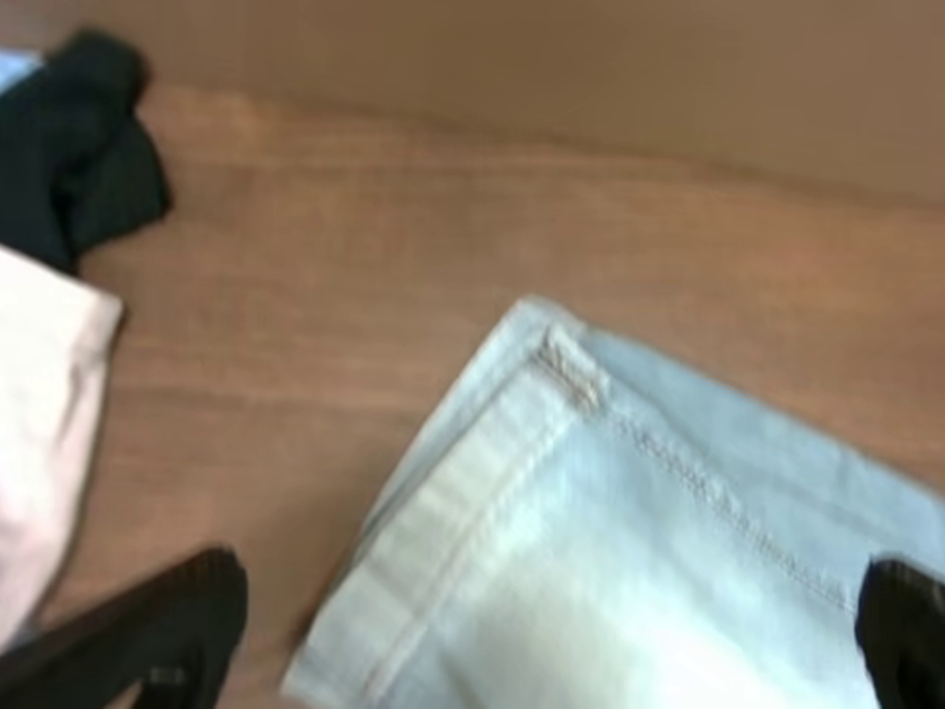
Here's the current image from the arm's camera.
**Question:** What lateral and vertical jog brings the TCP onto the line toward the black garment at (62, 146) in centimeters? Use signs: + is right and up.
**Answer:** [-22.5, 3.1]

**Question:** Is the cuffed hem positioned to the left or right of the gripper in this frame?
**Answer:** left

**Question:** Tell me whether the jaws would still fall short of the cuffed hem once pushed 10cm along their axis.
**Answer:** Yes.

